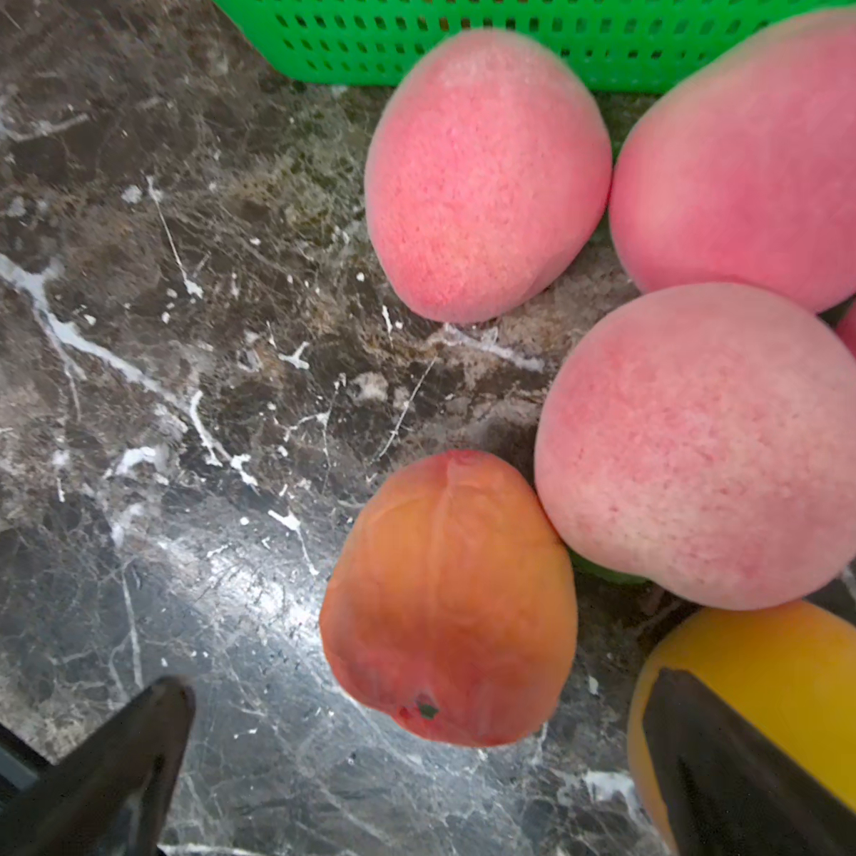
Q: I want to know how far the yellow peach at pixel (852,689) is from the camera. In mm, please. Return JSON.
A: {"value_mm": 103}
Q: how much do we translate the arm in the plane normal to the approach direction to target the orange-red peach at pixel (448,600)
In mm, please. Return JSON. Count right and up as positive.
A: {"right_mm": 5, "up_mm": 3}
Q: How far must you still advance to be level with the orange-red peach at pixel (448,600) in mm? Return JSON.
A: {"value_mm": 21}
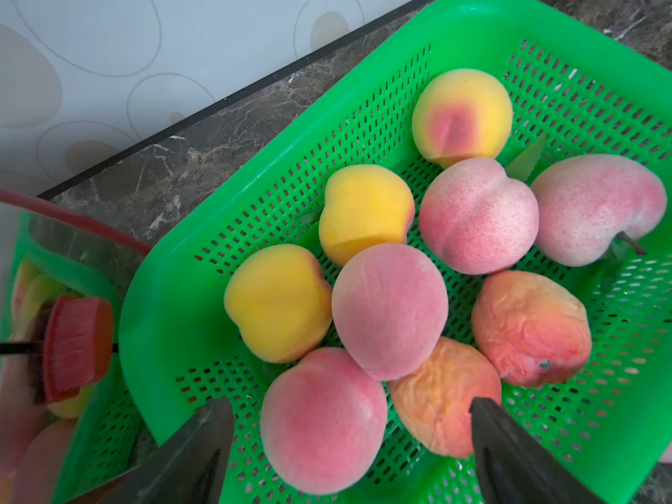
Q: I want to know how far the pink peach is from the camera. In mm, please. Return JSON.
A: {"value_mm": 157}
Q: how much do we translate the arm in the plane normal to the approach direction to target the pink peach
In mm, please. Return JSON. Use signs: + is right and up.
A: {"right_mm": -14, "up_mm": -62}
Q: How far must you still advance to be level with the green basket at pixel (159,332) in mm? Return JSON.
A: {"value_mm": 77}
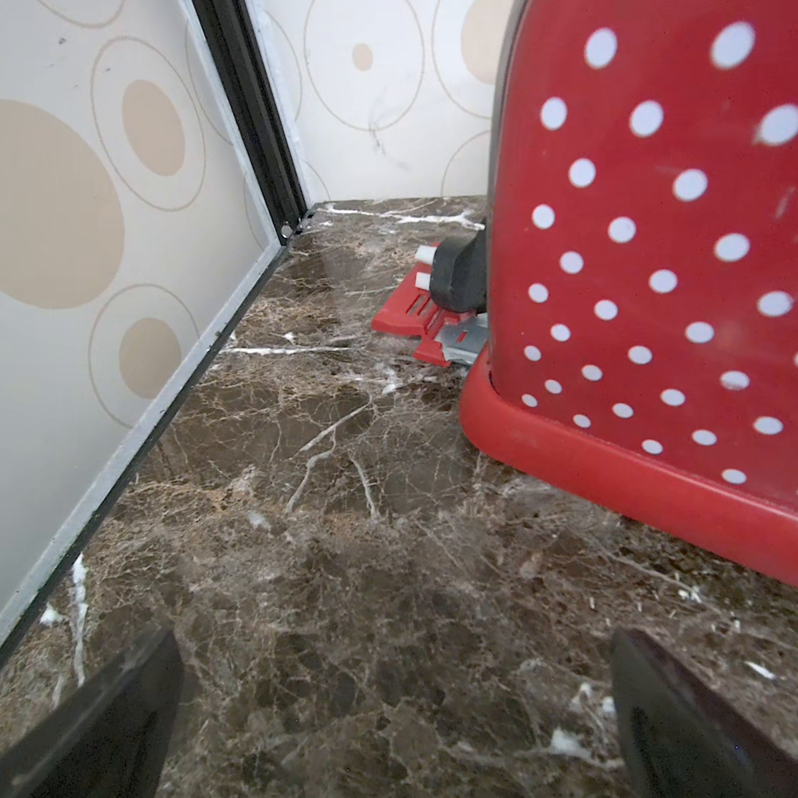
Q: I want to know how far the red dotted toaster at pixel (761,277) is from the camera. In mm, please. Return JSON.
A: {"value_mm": 104}
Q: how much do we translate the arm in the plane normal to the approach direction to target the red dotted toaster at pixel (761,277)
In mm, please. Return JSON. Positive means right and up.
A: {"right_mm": 86, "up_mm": 64}
